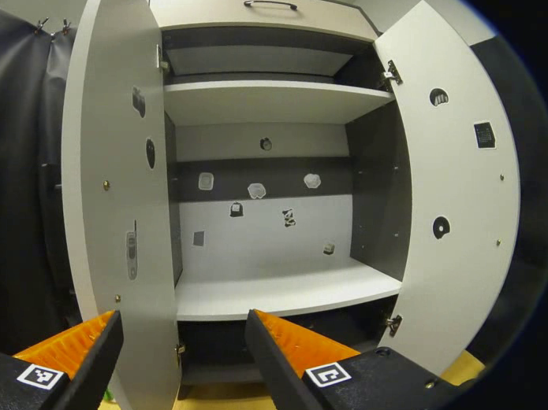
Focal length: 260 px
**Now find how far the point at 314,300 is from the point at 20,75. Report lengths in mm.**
My estimate is 1025 mm.

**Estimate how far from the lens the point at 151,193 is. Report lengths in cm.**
Estimated at 26 cm.

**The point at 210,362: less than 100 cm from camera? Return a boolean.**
true

